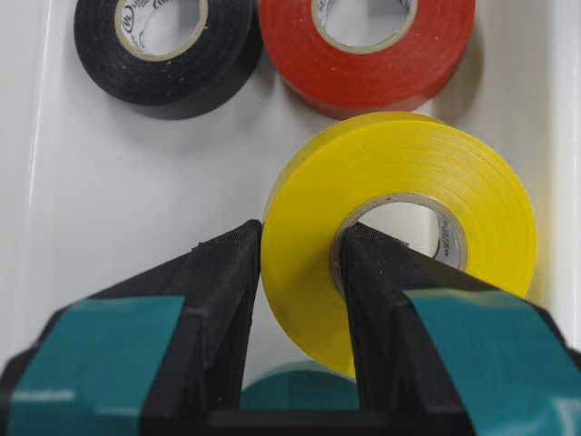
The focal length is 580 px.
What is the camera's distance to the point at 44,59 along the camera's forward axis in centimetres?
23.9

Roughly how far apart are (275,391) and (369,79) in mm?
109

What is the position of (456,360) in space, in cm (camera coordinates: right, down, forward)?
(2.2, 1.8, 7.2)

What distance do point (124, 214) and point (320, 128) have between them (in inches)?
3.26

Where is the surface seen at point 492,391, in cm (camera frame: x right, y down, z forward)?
(2.4, 2.0, 6.6)

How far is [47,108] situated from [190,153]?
0.065 meters

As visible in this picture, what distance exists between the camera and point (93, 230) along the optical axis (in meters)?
0.227

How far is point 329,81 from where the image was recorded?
0.198 meters

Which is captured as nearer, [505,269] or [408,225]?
[505,269]

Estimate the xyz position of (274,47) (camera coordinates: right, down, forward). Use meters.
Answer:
(-0.002, -0.059, 0.203)

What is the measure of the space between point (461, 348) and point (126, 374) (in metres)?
0.042

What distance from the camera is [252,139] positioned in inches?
8.65

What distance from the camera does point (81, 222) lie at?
22.9 cm

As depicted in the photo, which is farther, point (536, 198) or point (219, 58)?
point (219, 58)

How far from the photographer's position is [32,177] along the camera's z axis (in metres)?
0.232

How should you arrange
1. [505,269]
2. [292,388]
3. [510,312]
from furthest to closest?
[292,388] → [505,269] → [510,312]

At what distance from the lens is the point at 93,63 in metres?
0.215

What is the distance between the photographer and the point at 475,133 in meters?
0.205

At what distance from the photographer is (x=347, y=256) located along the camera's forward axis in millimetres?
132

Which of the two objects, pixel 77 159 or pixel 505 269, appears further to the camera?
pixel 77 159

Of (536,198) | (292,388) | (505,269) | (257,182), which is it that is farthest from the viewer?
(257,182)

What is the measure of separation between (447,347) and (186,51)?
164 mm

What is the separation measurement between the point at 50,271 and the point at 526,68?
188 millimetres
